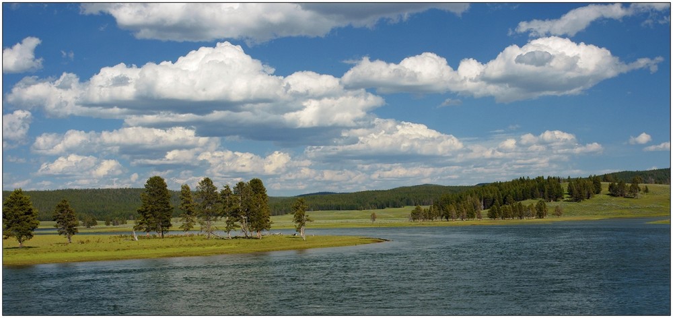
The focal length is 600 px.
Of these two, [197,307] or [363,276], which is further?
[363,276]

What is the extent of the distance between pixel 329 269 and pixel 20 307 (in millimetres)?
35827

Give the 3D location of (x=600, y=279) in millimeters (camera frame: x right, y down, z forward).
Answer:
(27933, 12703, 63375)

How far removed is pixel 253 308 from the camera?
4988 centimetres

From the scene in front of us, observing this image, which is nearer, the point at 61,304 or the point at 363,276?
the point at 61,304

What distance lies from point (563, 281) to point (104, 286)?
47.7 metres

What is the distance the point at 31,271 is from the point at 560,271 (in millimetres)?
66106

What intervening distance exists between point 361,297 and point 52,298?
28.4 metres

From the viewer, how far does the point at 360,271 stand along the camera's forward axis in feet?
240

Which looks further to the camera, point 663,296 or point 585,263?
point 585,263

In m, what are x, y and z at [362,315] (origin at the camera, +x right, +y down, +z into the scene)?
(1.97, 11.89, 45.53)

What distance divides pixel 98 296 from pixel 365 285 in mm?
25668

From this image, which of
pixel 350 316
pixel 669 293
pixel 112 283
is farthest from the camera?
pixel 112 283

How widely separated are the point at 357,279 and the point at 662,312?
30.1 metres

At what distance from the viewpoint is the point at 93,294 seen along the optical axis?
188 feet

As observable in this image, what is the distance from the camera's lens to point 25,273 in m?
74.9

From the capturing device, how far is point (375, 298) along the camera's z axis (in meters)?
53.3

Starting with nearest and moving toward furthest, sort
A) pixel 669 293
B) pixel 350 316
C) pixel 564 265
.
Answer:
1. pixel 350 316
2. pixel 669 293
3. pixel 564 265

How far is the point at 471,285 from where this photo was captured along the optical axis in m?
60.4

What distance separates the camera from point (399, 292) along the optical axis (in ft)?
186

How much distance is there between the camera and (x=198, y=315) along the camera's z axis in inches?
1854

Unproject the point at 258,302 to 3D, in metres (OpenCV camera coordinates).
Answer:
(-6.80, 12.56, 52.41)

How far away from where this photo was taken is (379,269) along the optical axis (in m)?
75.8
